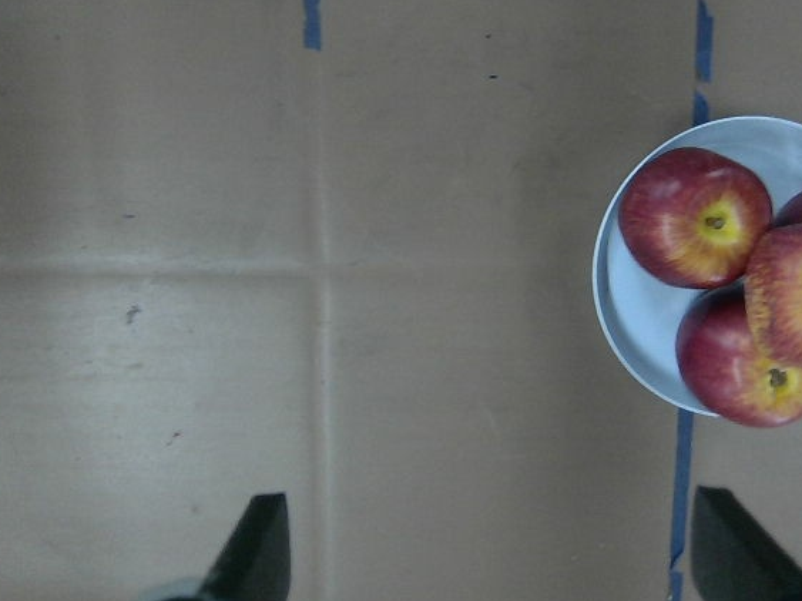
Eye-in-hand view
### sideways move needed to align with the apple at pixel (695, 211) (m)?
0.117m to the right, more or less.

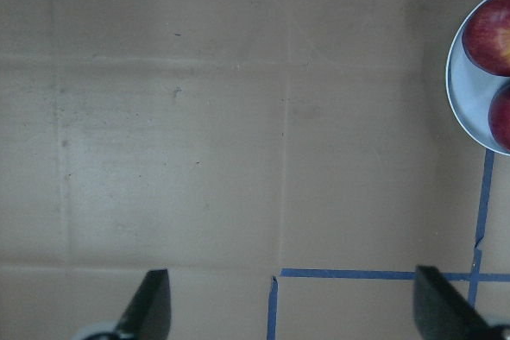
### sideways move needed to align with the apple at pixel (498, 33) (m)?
0.200m to the right, more or less.

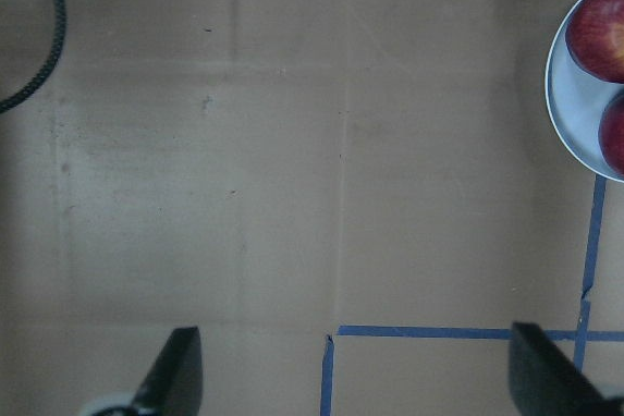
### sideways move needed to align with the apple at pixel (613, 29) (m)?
0.199m to the right, more or less.

